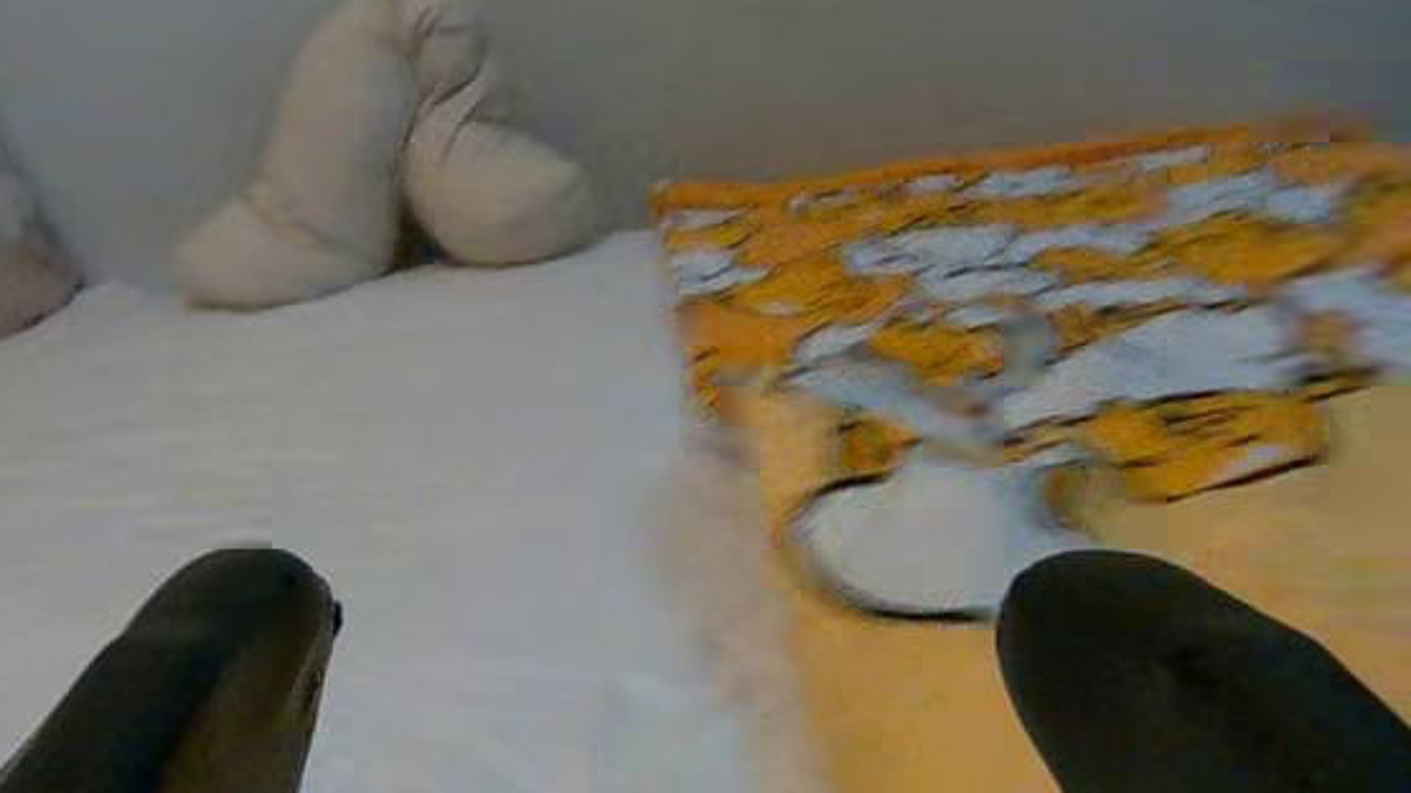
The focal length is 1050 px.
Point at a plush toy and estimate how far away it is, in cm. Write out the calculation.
Pixel: (390, 113)
Edges: (346, 6), (390, 264)
Span in pixels = sqrt((390 - 346)**2 + (264 - 6)**2) = 262 px
Real span ~ 26.9 cm
Distance from the camera = focal length * real span / span in pixels = 1050 * 26.9 / 262 = 107.8 cm
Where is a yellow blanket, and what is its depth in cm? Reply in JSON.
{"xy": [1160, 316], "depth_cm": 66.7}
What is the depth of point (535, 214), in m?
1.10
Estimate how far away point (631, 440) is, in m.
0.63
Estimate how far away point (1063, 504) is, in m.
0.40
